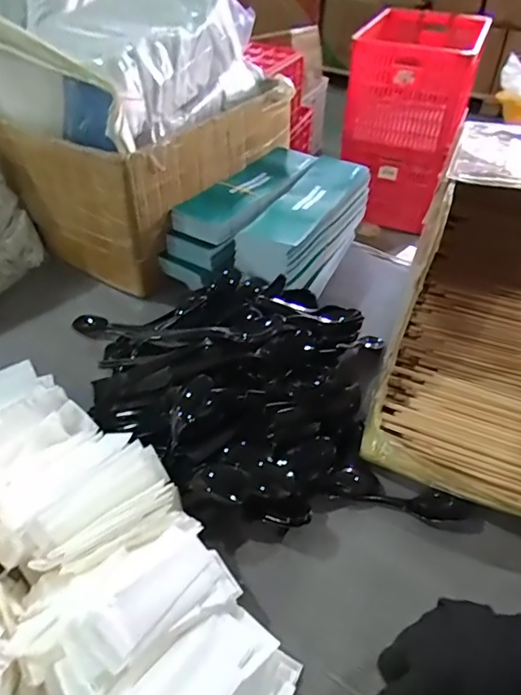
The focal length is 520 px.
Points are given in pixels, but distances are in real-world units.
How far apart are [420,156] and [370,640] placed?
188.0cm

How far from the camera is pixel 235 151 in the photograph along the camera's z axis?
0.81m

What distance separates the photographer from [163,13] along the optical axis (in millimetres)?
737

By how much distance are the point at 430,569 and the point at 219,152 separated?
2.067ft

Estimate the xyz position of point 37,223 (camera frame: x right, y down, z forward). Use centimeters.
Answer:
(-34.4, -19.1, 79.9)

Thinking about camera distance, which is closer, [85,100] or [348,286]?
[85,100]

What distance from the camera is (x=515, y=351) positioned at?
24.02 inches

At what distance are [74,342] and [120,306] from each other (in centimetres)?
8.8

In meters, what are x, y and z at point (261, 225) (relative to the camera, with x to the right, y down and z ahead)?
(0.002, -0.157, 0.665)

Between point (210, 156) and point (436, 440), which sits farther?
point (210, 156)

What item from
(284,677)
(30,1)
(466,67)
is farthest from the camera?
(466,67)

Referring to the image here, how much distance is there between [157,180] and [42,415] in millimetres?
340

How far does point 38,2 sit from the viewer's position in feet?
3.55

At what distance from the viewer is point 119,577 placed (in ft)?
1.28

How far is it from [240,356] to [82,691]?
31.3 centimetres

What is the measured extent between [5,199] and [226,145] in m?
0.33

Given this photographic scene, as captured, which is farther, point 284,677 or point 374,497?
point 374,497

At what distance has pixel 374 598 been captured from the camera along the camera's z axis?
17.92 inches

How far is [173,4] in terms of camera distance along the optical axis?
2.398 feet

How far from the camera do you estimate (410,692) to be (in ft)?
1.13

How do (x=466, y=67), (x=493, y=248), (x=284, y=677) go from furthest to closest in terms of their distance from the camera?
(x=466, y=67), (x=493, y=248), (x=284, y=677)

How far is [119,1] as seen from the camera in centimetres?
75.1

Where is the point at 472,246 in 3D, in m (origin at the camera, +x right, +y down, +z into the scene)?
(0.300, -0.144, 0.727)
